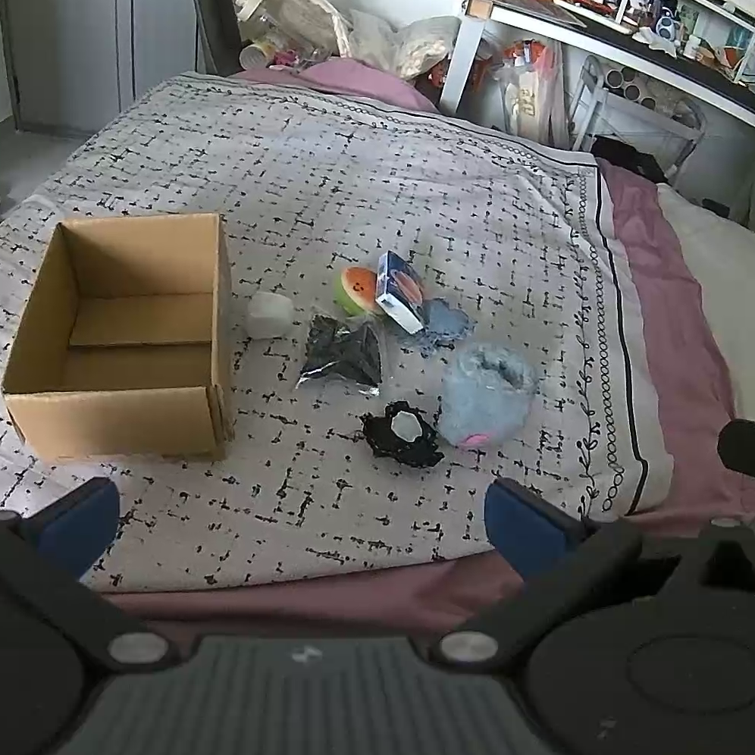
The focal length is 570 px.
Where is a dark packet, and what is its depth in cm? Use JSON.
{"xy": [343, 355], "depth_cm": 46.3}
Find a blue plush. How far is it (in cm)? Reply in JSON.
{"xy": [489, 396], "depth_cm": 40.7}
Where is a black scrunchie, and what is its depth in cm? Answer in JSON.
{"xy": [402, 438], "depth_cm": 42.0}
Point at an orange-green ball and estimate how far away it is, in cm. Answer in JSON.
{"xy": [356, 290], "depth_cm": 51.6}
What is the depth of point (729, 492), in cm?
40.8
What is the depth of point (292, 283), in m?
0.563
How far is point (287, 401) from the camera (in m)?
0.467
